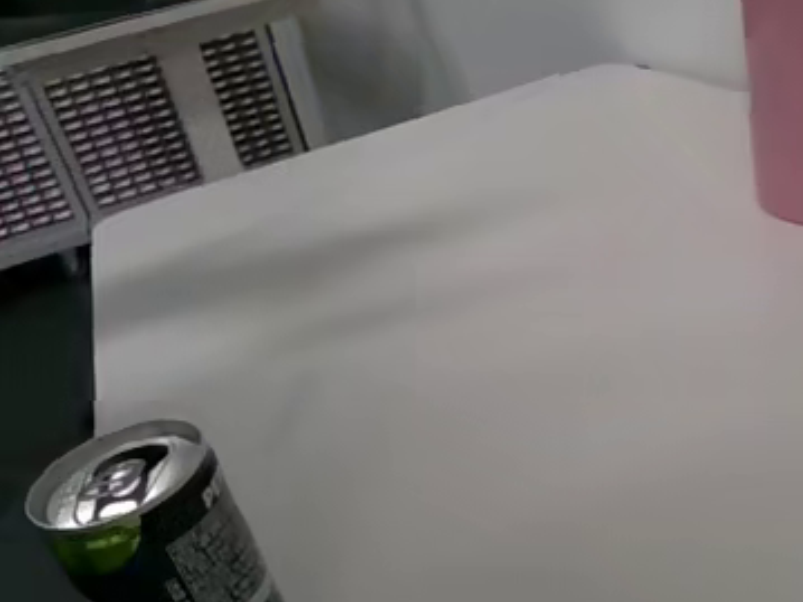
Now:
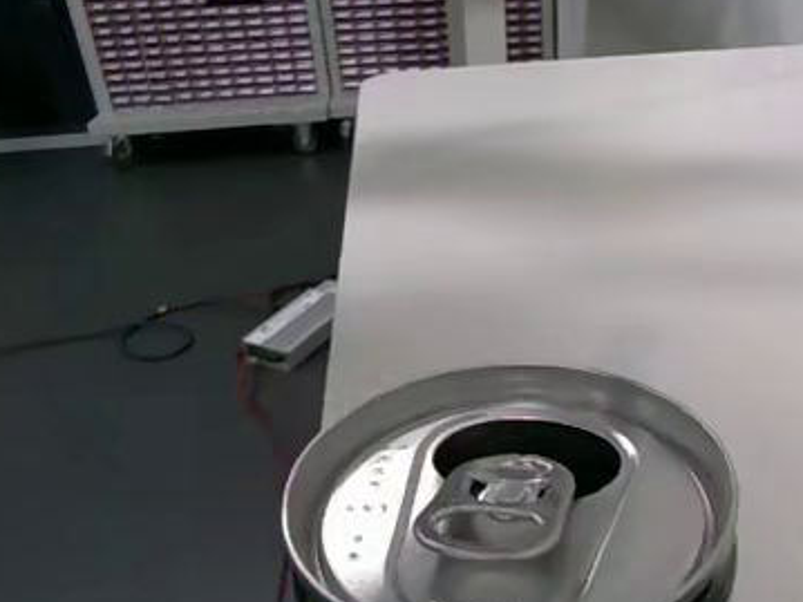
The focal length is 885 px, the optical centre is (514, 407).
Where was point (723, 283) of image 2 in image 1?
[367, 328]
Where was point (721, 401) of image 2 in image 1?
[357, 409]
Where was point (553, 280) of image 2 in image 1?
[250, 358]
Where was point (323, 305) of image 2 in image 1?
hidden
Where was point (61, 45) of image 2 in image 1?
out of view
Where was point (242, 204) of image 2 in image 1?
[28, 344]
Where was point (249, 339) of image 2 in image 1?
hidden
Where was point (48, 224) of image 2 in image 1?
out of view
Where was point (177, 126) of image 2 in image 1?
out of view
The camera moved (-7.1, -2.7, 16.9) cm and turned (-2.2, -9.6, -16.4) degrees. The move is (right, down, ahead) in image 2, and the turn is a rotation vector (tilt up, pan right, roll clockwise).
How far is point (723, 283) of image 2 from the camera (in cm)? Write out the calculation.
In image 1: (367, 328)
Lens distortion: small
With the camera's turn undone = (367, 328) rotated by (2.2, 9.6, 16.4) degrees = (547, 278)
Shift in x = 547 - 723 = -176 px
Pixels from centre = 547 - 514 = 33 px
Depth = (focal length * move right - pixels from centre * move ahead) / shift = (885 * (-7.1) - 33 * 16.9) / (-176) = (-6283.5 - 557.7) / (-176) = -6841.2 / (-176) = 38.9 cm
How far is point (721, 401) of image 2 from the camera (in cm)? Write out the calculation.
In image 1: (357, 409)
Lens distortion: small
With the camera's turn undone = (357, 409) rotated by (2.2, 9.6, 16.4) degrees = (515, 353)
Shift in x = 515 - 721 = -206 px
Pixels from centre = 515 - 514 = 1 px
Depth = (focal length * move right - pixels from centre * move ahead) / shift = (885 * (-7.1) - 1 * 16.9) / (-206) = (-6283.5 - 16.9) / (-206) = -6300.4 / (-206) = 30.6 cm
